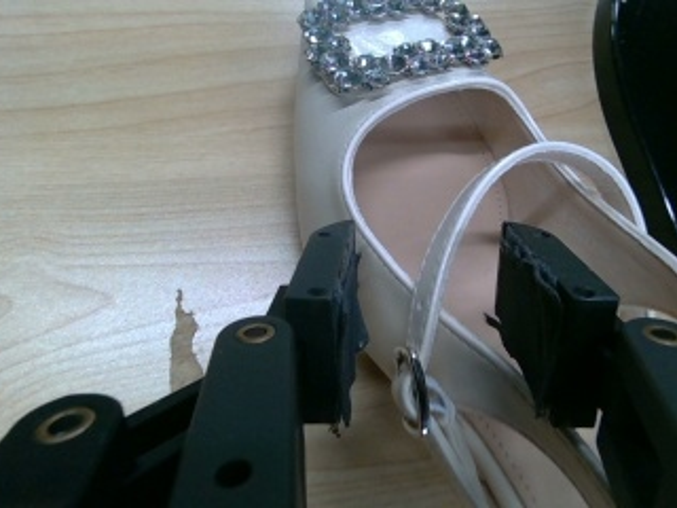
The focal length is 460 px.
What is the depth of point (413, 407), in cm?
8.9
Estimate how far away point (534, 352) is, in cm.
8.8
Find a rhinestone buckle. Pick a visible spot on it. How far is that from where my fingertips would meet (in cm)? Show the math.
Where the fingertips would meet: at (424, 262), depth ~ 11.2 cm
Rhinestone buckle: at (350, 73), depth ~ 14.7 cm
Ahead = object depth - fingertip depth = 14.7 - 11.2 = 3.5 cm
Right of the fingertips ~ -2.0 cm
Down from the fingertips ~ -6.0 cm
Straight-line distance = sqrt(ahead**2 + right**2 + down**2) = sqrt(3.5**2 + (-2.0)**2 + (-6.0)**2) = 7.2 cm
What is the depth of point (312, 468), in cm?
13.4
